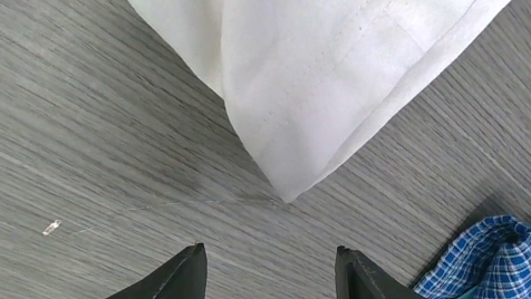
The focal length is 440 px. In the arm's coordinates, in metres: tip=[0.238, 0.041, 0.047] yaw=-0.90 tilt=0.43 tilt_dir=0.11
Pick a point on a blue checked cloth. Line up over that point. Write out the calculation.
Blue checked cloth: at (491, 277)
Where the gripper would land: (253, 205)
Error right in the image ~ 0.105 m
Error up in the image ~ -0.036 m
Image right, in the arm's axes = (cos(yaw), sin(yaw)) = (cos(-0.90), sin(-0.90)) = (0.622, -0.783)
Image up, in the arm's axes = (-sin(yaw), cos(yaw)) = (0.783, 0.622)
Move = error right * image right + error up * image up = 0.105 * (0.622, -0.783) + (-0.036) * (0.783, 0.622) = (0.037, -0.105) m
Goal = tip + move = (0.238, 0.041) + (0.037, -0.105) = (0.275, -0.064) m
Distance to move = sqrt(0.037**2 + (-0.105)**2) = 0.111 m
Lined up to begin with (within 0.02 m)? 0.111 >= 0.02, so no
